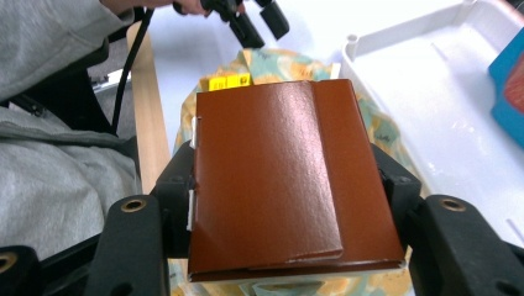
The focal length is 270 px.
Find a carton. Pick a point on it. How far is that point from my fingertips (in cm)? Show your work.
Where the fingertips would meet: at (282, 163), depth ≈ 11.2 cm
Carton: at (278, 179), depth ≈ 8.0 cm
Ahead = object depth − fingertip depth = 8.0 − 11.2 = -3.2 cm
Right of the fingertips ≈ -0.4 cm
Down from the fingertips ≈ 0.3 cm
Distance = √(ahead² + right² + down²) = √((-3.2)² + (-0.4)² + 0.3²) = 3.2 cm
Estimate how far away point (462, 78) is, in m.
0.339
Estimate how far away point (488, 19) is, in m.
0.350
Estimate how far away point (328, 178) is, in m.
0.080
